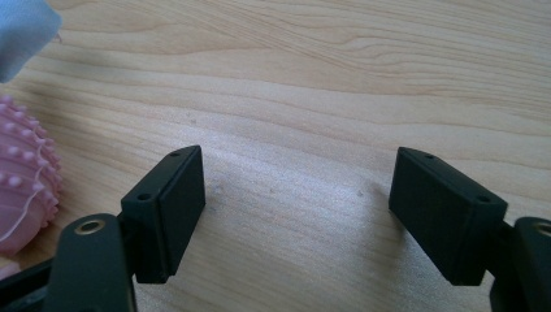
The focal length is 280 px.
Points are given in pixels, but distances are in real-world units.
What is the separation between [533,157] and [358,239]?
8.2cm

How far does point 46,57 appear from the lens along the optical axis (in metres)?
0.138

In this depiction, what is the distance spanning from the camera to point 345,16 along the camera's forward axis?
154 mm

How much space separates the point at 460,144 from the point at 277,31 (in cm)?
10.2

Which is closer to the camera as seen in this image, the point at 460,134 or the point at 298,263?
the point at 298,263

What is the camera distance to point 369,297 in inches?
3.47

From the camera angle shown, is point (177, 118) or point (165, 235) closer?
point (165, 235)

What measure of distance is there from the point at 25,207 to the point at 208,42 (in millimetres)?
105

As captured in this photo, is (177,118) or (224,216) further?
(177,118)

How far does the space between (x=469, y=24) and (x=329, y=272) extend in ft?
0.502

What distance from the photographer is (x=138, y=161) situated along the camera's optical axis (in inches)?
4.36

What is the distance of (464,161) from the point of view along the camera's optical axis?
0.366ft

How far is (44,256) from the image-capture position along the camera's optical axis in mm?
93

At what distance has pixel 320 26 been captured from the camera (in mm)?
150

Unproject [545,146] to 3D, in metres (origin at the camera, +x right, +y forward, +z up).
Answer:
(0.111, 0.116, 0.004)

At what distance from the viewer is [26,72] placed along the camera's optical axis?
134 mm

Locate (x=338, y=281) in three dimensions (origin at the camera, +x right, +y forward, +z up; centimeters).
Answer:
(2.0, 9.0, -4.0)

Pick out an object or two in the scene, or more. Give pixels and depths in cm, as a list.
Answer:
- knobbly pink toy (22, 189): 7.4 cm
